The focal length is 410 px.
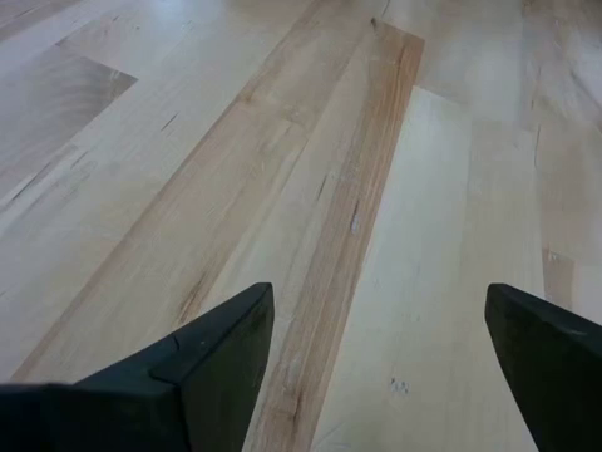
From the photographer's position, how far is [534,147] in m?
0.26

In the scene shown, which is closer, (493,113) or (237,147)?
(237,147)

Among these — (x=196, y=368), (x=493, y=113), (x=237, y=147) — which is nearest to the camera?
(x=196, y=368)

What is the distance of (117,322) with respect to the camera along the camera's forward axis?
0.485 ft

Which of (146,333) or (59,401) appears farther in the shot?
(146,333)

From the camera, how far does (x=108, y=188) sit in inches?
7.02

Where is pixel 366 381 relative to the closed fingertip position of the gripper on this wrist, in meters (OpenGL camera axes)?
(0.003, -0.039, -0.044)

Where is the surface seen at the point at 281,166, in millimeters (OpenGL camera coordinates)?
(-9, 30, -205)

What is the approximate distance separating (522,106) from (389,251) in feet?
0.64

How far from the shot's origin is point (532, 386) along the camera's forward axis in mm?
80

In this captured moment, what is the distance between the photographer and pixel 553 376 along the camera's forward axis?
7.3 centimetres

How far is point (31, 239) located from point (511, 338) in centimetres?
16.4

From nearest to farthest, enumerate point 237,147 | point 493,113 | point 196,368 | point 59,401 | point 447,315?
point 59,401 < point 196,368 < point 447,315 < point 237,147 < point 493,113

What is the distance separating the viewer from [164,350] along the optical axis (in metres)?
0.07

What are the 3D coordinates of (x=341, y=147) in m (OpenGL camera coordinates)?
(0.023, 0.043, -0.223)

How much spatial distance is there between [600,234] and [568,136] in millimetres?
93

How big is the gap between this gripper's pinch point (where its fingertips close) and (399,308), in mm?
70

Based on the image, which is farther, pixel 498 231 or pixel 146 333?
pixel 498 231

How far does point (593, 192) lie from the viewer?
0.818 ft

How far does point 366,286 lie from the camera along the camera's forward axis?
175mm

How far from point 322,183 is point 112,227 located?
95 mm

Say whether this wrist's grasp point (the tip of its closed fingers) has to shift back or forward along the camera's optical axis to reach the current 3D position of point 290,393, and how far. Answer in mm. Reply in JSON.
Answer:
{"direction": "forward", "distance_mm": 37}

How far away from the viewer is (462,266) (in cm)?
19.2

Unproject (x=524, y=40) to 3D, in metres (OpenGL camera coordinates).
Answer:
(0.212, 0.176, -0.364)

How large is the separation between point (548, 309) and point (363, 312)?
92 millimetres

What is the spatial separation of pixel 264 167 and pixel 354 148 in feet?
0.18

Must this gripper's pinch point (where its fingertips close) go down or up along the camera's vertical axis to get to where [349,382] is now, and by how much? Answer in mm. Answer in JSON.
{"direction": "down", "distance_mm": 39}
